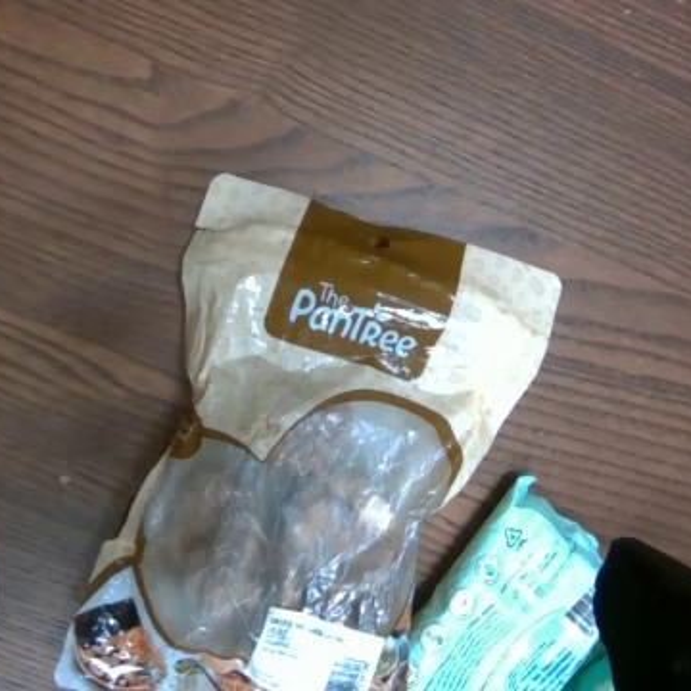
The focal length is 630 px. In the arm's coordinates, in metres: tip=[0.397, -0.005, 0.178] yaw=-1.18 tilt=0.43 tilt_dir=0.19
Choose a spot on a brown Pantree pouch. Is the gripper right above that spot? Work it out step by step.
Brown Pantree pouch: pixel (369, 327)
Spot straight below the gripper: (245, 420)
Error right in the picture ≈ 0.049 m
Error up in the picture ≈ 0.036 m
Picture right, in the arm's axes = (cos(yaw), sin(yaw)) = (cos(-1.18), sin(-1.18)) = (0.381, -0.925)
Picture up, in the arm's axes = (-sin(yaw), cos(yaw)) = (0.925, 0.381)
Move = error right · picture right + error up · picture up = 0.049 · (0.381, -0.925) + 0.036 · (0.925, 0.381) = (0.052, -0.032) m
Target = tip + move = (0.397, -0.005) + (0.052, -0.032) = (0.449, -0.037) m
Length of the move = √(0.052² + (-0.032)²) = 0.061 m
Lined up (within 0.02 m)? 0.061 ≥ 0.02, so no
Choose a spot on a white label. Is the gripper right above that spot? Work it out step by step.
White label: pixel (313, 655)
Spot straight below the gripper: (245, 420)
Error right in the picture ≈ 0.029 m
Error up in the picture ≈ -0.095 m
Picture right, in the arm's axes = (cos(yaw), sin(yaw)) = (cos(-1.18), sin(-1.18)) = (0.381, -0.925)
Picture up, in the arm's axes = (-sin(yaw), cos(yaw)) = (0.925, 0.381)
Move = error right · picture right + error up · picture up = 0.029 · (0.381, -0.925) + (-0.095) · (0.925, 0.381) = (-0.077, -0.063) m
Target = tip + move = (0.397, -0.005) + (-0.077, -0.063) = (0.320, -0.068) m
Length of the move = √((-0.077)² + (-0.063)²) = 0.099 m
Lined up (within 0.02 m)? 0.099 ≥ 0.02, so no
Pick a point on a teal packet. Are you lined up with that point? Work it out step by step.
Teal packet: pixel (505, 626)
Spot straight below the gripper: (245, 420)
Error right in the picture ≈ 0.115 m
Error up in the picture ≈ -0.093 m
Picture right, in the arm's axes = (cos(yaw), sin(yaw)) = (cos(-1.18), sin(-1.18)) = (0.381, -0.925)
Picture up, in the arm's axes = (-sin(yaw), cos(yaw)) = (0.925, 0.381)
Move = error right · picture right + error up · picture up = 0.115 · (0.381, -0.925) + (-0.093) · (0.925, 0.381) = (-0.042, -0.142) m
Target = tip + move = (0.397, -0.005) + (-0.042, -0.142) = (0.355, -0.147) m
Length of the move = √((-0.042)² + (-0.142)²) = 0.148 m
Lined up (within 0.02 m)? 0.148 ≥ 0.02, so no
